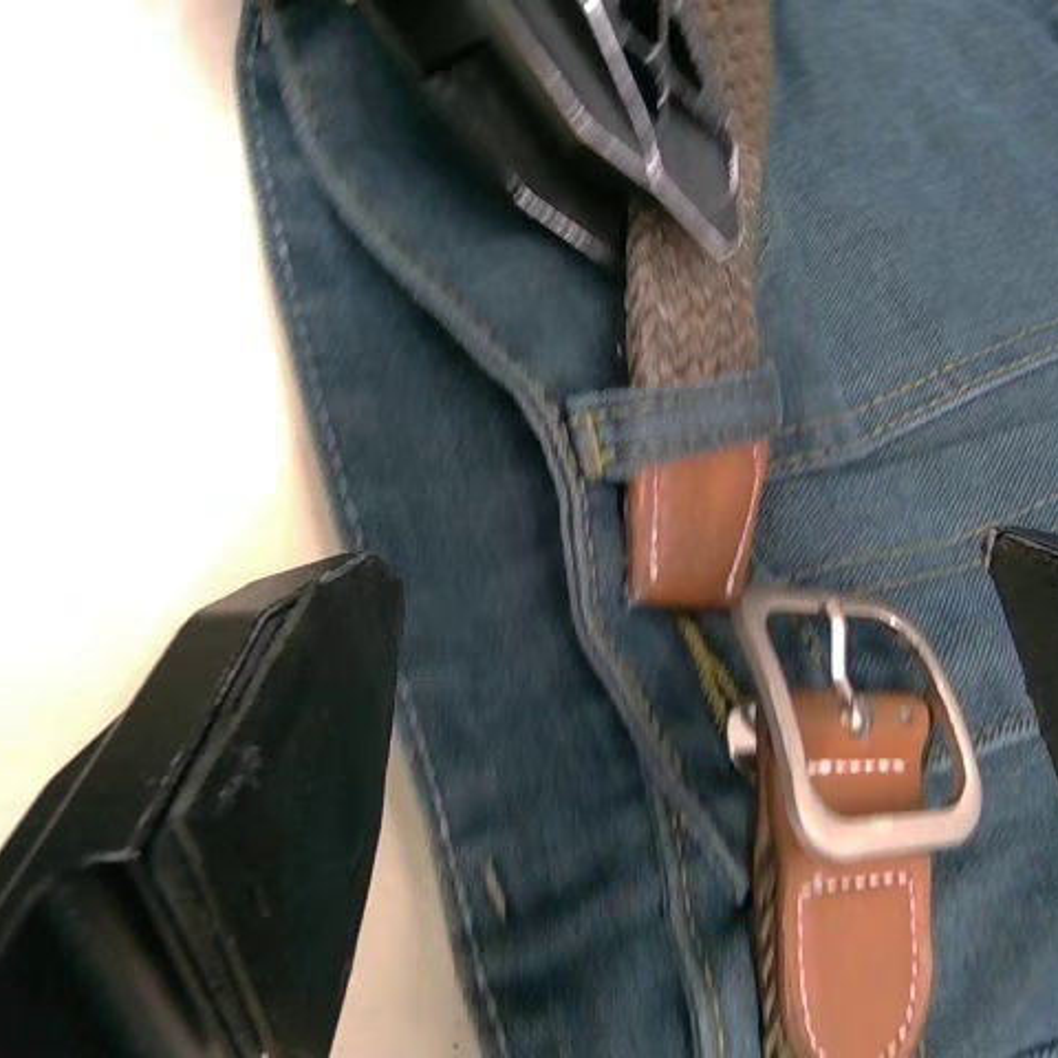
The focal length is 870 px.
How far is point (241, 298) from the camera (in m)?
0.165
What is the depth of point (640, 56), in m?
0.132
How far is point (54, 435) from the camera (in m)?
0.148
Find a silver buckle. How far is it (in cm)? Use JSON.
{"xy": [845, 838], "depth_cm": 12.1}
